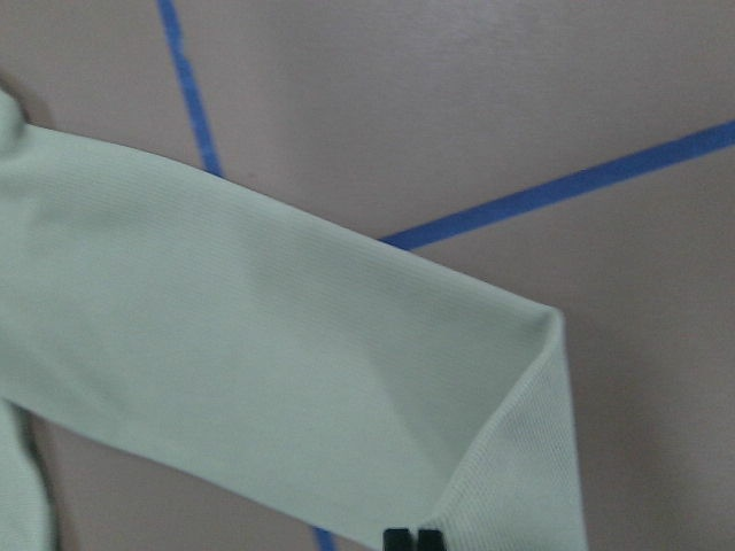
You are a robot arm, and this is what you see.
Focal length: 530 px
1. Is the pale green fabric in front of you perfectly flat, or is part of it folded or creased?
Partly folded or creased
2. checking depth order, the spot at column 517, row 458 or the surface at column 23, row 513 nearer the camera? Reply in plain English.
Between the surface at column 23, row 513 and the spot at column 517, row 458, the nearer to the camera turns out to be the spot at column 517, row 458.
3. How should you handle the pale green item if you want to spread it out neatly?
Grip it gently by an edge and pull it slowly so that it smooths out without bunching up.
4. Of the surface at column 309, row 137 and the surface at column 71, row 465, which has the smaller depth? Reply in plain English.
Of the two, the surface at column 309, row 137 and the surface at column 71, row 465, the one nearest the camera is the surface at column 309, row 137.
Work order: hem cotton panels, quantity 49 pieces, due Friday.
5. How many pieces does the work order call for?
49 pieces
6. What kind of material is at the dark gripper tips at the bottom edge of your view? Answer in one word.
Fabric
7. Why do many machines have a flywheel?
A flywheel stores rotational energy and helps keep the machine's speed steady.
